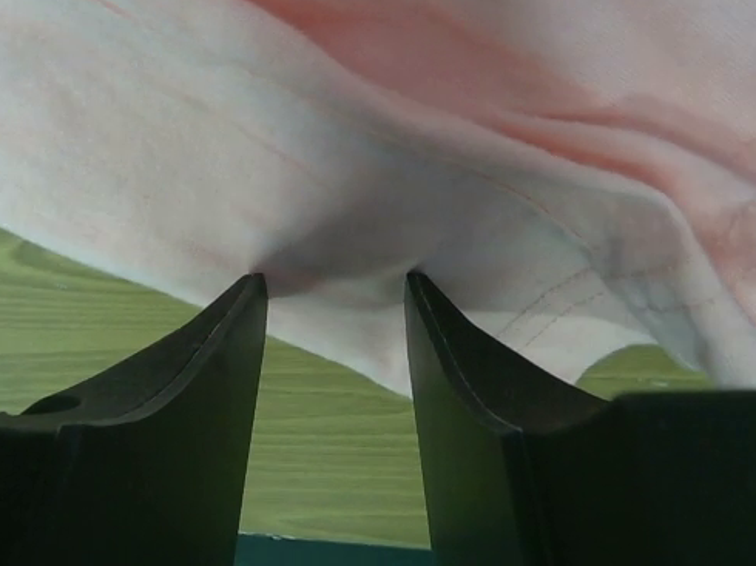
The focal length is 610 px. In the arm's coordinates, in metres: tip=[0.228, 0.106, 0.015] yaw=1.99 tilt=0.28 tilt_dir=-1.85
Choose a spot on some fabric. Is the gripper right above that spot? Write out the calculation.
Fabric: at (529, 70)
Going straight down, the gripper lands at: (337, 273)
Gap right in the image ≈ 0.039 m
Gap up in the image ≈ 0.055 m
Image right, in the arm's axes = (cos(yaw), sin(yaw)) = (cos(1.99), sin(1.99)) = (-0.407, 0.913)
Image up, in the arm's axes = (-sin(yaw), cos(yaw)) = (-0.913, -0.407)
Move = gap right * image right + gap up * image up = 0.039 * (-0.407, 0.913) + 0.055 * (-0.913, -0.407) = (-0.066, 0.013) m
New position = tip + move = (0.228, 0.106) + (-0.066, 0.013) = (0.162, 0.119) m
Length of the move = sqrt((-0.066)^2 + 0.013^2) = 0.067 m
Lined up (within 0.02 m)? 0.067 >= 0.02, so no
